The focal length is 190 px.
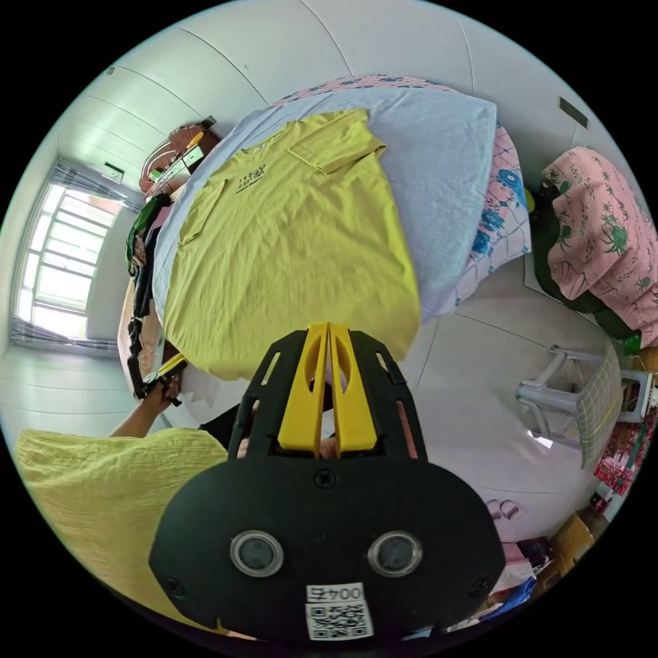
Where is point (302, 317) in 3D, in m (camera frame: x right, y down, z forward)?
(-0.048, -0.026, 0.319)

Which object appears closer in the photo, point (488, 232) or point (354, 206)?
point (488, 232)

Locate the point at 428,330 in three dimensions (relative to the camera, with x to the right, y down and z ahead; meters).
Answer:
(0.653, -0.018, 1.195)

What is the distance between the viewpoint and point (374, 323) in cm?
27.1

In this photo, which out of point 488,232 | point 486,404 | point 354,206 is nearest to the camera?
point 488,232

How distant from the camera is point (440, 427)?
107.0cm

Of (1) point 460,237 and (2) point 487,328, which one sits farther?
(2) point 487,328

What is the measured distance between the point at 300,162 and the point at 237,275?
346mm

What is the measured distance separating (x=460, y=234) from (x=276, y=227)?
1.167 feet

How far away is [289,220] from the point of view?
358mm

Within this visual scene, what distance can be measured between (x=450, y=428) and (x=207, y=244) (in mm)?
1587

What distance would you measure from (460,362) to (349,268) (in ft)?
3.881

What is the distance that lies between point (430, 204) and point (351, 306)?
0.760 ft

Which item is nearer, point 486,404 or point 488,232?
point 488,232

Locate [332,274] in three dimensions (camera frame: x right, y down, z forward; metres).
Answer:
(0.001, -0.097, 0.309)

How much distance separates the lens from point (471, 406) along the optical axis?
1017mm

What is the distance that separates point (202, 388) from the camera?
1.834m

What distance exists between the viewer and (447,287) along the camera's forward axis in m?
0.242

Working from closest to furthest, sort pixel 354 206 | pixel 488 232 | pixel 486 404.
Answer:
pixel 488 232, pixel 354 206, pixel 486 404

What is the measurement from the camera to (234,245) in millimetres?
416

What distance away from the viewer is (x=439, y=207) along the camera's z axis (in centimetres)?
25.5

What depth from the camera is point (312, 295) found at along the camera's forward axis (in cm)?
31.7

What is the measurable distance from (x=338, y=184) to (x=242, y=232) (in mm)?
259
